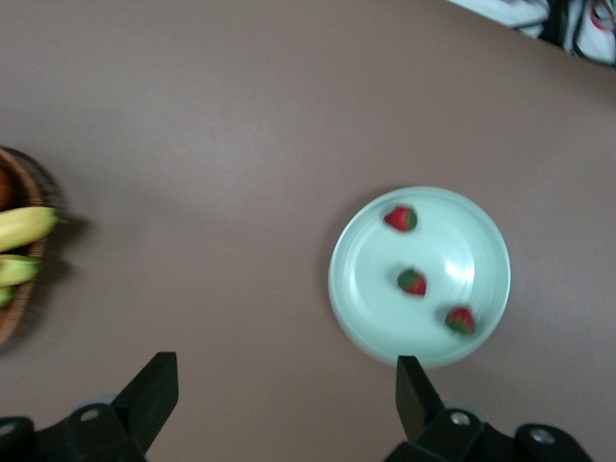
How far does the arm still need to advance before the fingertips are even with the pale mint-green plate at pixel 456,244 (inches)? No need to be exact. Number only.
11
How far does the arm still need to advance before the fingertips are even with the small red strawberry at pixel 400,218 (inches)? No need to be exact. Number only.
10
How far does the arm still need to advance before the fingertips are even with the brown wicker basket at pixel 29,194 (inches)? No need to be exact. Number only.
11
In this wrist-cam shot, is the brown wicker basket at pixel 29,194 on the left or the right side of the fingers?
left
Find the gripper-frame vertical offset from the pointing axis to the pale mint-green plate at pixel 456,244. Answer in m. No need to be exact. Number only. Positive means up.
0.03
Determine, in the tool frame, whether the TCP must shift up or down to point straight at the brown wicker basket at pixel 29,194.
up
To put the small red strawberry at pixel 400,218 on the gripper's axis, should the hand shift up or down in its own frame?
up
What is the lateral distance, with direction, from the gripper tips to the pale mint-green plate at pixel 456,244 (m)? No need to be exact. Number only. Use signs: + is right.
0.18
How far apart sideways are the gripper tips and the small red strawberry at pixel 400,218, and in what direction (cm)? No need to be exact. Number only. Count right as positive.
11
